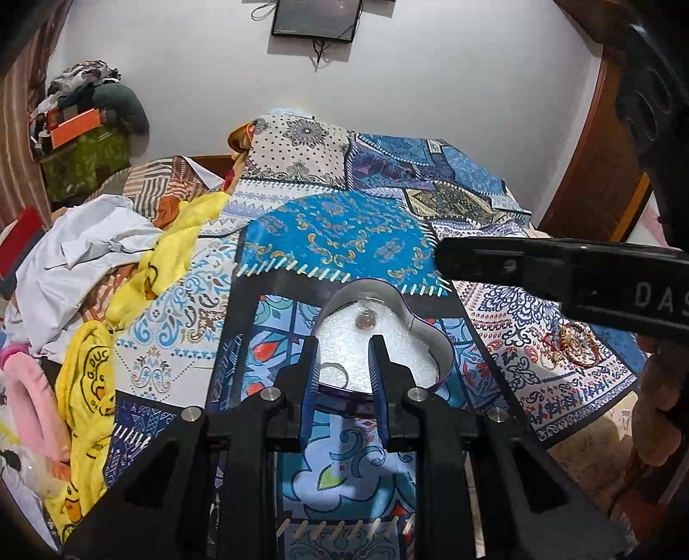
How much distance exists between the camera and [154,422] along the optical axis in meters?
0.147

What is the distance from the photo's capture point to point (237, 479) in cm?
4.4

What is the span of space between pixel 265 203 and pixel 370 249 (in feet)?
0.891

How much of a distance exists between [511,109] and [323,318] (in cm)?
190.4

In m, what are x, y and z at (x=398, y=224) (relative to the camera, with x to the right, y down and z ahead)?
(0.069, -0.070, 0.339)

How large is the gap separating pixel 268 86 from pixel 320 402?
1447 millimetres

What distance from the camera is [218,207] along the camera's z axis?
42.7cm

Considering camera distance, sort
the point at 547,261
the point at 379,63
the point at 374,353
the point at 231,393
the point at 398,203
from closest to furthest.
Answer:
the point at 547,261
the point at 374,353
the point at 231,393
the point at 398,203
the point at 379,63

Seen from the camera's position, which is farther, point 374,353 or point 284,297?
point 284,297

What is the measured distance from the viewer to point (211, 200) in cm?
43.9

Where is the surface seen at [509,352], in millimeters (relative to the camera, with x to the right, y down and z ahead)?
(130, 59, 176)

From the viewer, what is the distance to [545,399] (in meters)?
0.130

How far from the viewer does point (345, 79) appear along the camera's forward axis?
1098 millimetres

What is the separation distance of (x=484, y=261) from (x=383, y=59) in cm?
147.6

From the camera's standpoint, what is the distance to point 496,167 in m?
1.550

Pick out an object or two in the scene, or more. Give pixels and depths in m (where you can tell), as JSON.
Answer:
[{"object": "small round copper-toned jewel", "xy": [366, 321], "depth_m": 0.189}, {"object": "blue patchwork-print bedspread", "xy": [344, 232], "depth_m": 0.300}, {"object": "thin silver ring", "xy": [333, 372]}, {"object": "yellow duck-print towel", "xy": [92, 387]}]

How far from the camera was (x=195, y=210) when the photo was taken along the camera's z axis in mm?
420

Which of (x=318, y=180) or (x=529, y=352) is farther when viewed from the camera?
(x=318, y=180)
